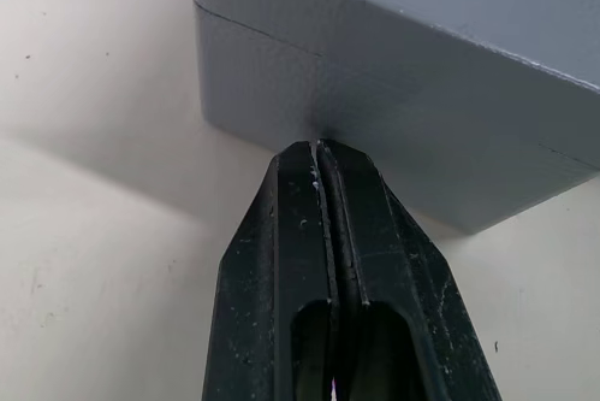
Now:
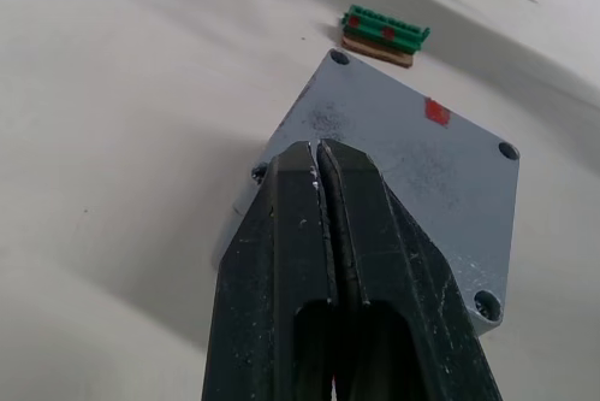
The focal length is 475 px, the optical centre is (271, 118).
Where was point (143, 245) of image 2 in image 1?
[110, 97]
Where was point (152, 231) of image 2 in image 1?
[121, 80]
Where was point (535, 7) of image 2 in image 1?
out of view
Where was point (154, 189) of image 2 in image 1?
[123, 27]
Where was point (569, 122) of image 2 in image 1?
out of view
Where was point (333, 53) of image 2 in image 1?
out of view
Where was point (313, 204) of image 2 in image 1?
on the gripper
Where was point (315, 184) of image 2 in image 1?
on the gripper
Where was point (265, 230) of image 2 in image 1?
on the gripper
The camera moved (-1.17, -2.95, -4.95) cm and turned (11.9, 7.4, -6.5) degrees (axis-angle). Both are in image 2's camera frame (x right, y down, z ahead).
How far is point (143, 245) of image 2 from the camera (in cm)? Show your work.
Same point in image 1: (110, 97)
Lens distortion: small
Without the rotation = (110, 97) rotated by (-11.9, -7.4, 6.5) degrees = (34, 175)
Disparity in x = 34 − 143 = -109 px
Pixels from centre = 34 − 271 = -237 px
Depth = (focal length × move right − pixels from centre × move ahead) / disparity = (475 × (-1.17) − (-237) × (-4.95)) / (-109) = (-555.75 − 1173.15) / (-109) = -1728.9 / (-109) = 15.9 cm
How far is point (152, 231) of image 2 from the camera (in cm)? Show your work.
Same point in image 1: (121, 80)
Lens distortion: small
Without the rotation = (121, 80) rotated by (-11.9, -7.4, 6.5) degrees = (50, 158)
Disparity in x = 50 − 152 = -102 px
Pixels from centre = 50 − 271 = -221 px
Depth = (focal length × move right − pixels from centre × move ahead) / disparity = (475 × (-1.17) − (-221) × (-4.95)) / (-102) = (-555.75 − 1093.95) / (-102) = -1649.7 / (-102) = 16.2 cm
